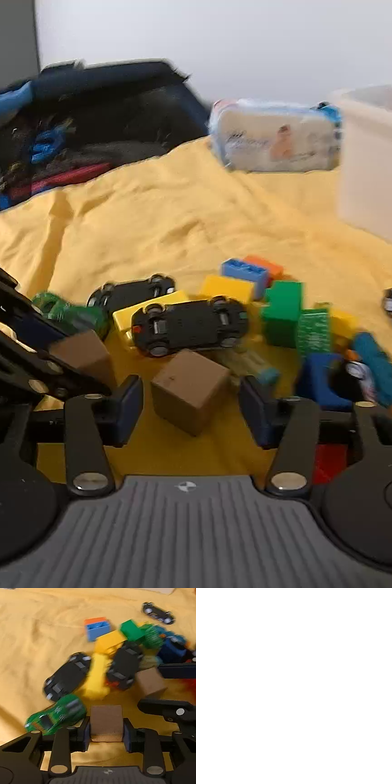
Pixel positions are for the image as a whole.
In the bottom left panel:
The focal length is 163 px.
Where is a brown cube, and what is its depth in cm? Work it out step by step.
Pixel: (105, 721)
Endpoints: (106, 705), (107, 742)
Span in pixels = sqrt((107 - 106)**2 + (742 - 705)**2) = 37 px
Physical span ~ 3.3 cm
Depth = focal length * physical span / span in pixels = 163 * 3.3 / 37 = 14.5 cm
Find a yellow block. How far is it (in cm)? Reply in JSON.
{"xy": [97, 678], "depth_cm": 16.7}
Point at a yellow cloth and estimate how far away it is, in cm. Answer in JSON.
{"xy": [9, 639], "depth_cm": 19.8}
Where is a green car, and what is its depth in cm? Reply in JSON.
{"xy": [55, 717], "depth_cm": 13.9}
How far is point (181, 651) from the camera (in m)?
0.199
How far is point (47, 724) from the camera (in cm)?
13.6
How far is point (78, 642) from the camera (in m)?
0.214
